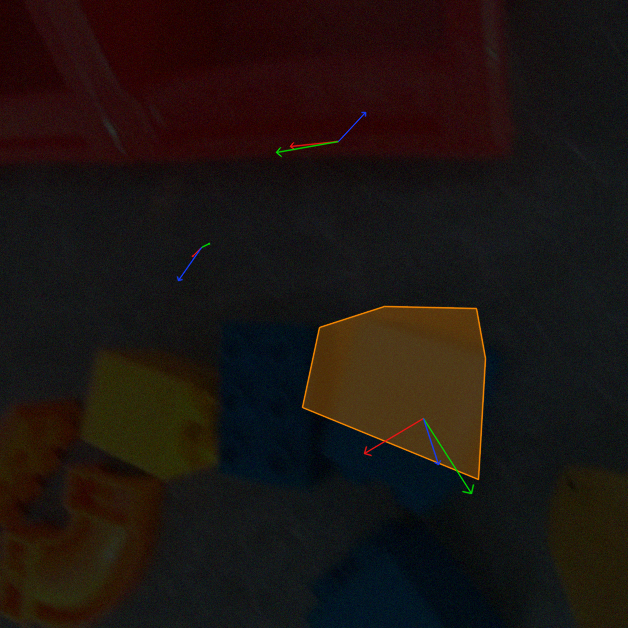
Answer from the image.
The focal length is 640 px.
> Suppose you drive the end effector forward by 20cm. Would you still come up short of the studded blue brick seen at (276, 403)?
no
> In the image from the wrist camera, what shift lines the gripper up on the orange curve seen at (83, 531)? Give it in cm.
left: 5.5cm; down: 12.5cm
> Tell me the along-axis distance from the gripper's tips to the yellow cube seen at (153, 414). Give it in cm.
9.2cm
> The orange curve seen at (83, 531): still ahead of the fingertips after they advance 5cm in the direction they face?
yes
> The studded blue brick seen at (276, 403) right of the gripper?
yes
